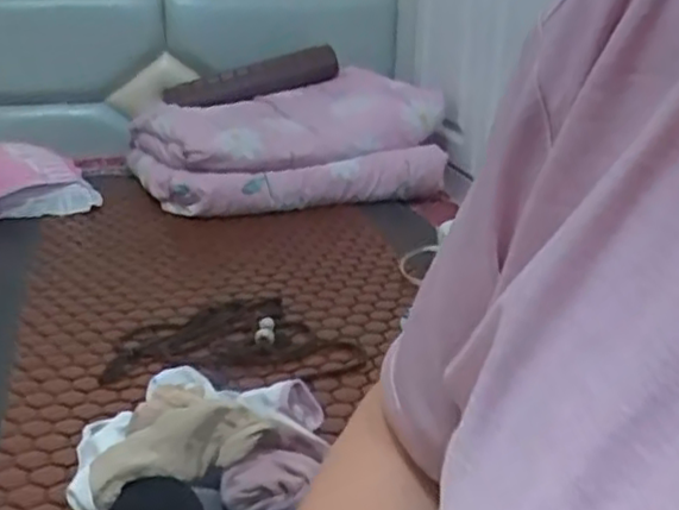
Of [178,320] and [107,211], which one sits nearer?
[178,320]

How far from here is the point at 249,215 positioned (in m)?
1.50

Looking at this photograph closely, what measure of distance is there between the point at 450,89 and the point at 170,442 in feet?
3.50

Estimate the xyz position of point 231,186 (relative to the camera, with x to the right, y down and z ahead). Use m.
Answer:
(-0.196, -0.125, 1.450)

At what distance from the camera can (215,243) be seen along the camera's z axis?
4.497 feet

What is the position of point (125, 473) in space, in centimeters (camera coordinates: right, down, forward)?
(-17.2, 17.6, 64.6)

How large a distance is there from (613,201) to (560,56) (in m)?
0.06

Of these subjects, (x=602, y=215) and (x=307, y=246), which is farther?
(x=307, y=246)

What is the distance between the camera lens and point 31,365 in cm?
95.4

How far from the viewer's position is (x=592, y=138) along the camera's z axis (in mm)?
233

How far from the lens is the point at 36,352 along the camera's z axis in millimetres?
981

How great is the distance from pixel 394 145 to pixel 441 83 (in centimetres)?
15.8

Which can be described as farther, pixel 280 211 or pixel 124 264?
pixel 280 211

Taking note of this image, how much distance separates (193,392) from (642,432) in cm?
57.7

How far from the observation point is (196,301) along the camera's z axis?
1.15 meters

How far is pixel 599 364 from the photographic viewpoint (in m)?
0.21

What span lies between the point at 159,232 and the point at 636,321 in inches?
49.47

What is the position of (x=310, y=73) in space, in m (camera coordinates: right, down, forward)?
(-0.070, -0.444, 1.957)

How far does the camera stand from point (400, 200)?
1545 millimetres

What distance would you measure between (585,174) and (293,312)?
34.18 inches

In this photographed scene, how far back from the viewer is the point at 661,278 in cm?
20.6

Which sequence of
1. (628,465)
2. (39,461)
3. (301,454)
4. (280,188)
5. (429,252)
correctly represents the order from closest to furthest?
(628,465), (301,454), (39,461), (429,252), (280,188)

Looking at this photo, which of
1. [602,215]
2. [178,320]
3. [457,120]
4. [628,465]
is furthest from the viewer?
[457,120]
